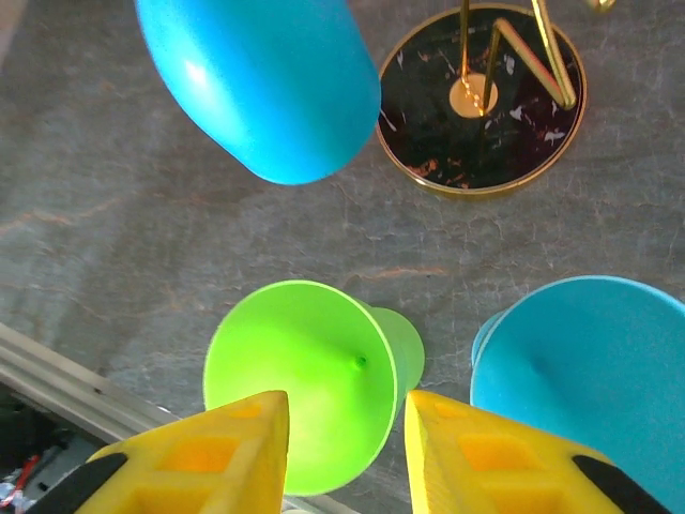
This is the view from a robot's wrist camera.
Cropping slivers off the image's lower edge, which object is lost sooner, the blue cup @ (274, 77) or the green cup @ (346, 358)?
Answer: the green cup
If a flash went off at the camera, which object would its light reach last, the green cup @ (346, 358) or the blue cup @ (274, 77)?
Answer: the green cup
